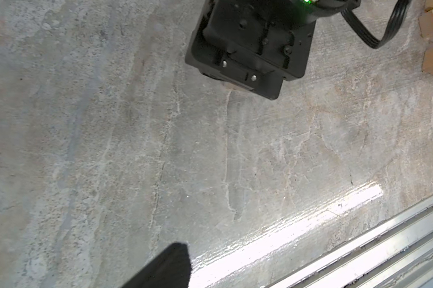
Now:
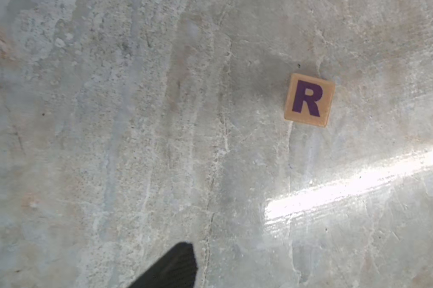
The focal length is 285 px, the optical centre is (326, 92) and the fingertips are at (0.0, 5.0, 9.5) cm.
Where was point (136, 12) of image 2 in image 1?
[114, 10]
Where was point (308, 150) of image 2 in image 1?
[241, 114]
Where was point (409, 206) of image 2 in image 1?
[315, 156]
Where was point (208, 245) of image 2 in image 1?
[158, 189]
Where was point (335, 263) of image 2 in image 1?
[262, 201]
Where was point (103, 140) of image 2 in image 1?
[73, 102]
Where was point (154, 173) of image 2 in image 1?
[116, 129]
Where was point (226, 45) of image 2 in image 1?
[182, 38]
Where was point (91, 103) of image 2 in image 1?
[67, 72]
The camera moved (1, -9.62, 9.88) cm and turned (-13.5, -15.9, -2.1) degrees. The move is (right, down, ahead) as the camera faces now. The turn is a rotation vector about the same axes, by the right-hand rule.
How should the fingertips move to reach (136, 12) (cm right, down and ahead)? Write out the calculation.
In image 1: (114, 10)
Lens distortion: small
Without the rotation = (114, 10) rotated by (13.5, 15.9, 2.1) degrees = (209, -57)
Parallax in x = 209 - 136 = 73 px
Pixels from centre = 209 - 326 = -117 px
Depth = (focal length × move right - pixels from centre × move ahead) / parallax = (285 × 1 - (-117) × 9.88) / 73 = (285 - (-1155.96)) / 73 = 1440.96 / 73 = 19.7 cm
Right of the camera ≈ -13.2 cm
Down from the camera ≈ -5.2 cm
Offset = (right, down, depth) - fingertips = (-13.2, -5.2, 19.7) - (0.0, 5.0, 9.5) = (-13.2, -10.2, 10.2) cm
Between the fingers? no
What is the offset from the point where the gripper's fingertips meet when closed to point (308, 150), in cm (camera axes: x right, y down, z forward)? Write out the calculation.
In image 1: (241, 114)
Lens distortion: small
Without the rotation = (241, 114) rotated by (13.5, 15.9, 2.1) degrees = (323, 45)
Parallax in y = 45 - 150 = -105 px
Pixels from centre = 45 - 92 = -47 px
Depth = (focal length × move down - pixels from centre × move ahead) / parallax = (285 × (-9.62) - (-47) × 9.88) / (-105) = (-2741.7 - (-464.36)) / (-105) = -2277.34 / (-105) = 21.7 cm
Right of the camera ≈ -1.4 cm
Down from the camera ≈ 4.2 cm
Offset = (right, down, depth) - fingertips = (-1.4, 4.2, 21.7) - (0.0, 5.0, 9.5) = (-1.4, -0.8, 12.2) cm
Between the fingers? no
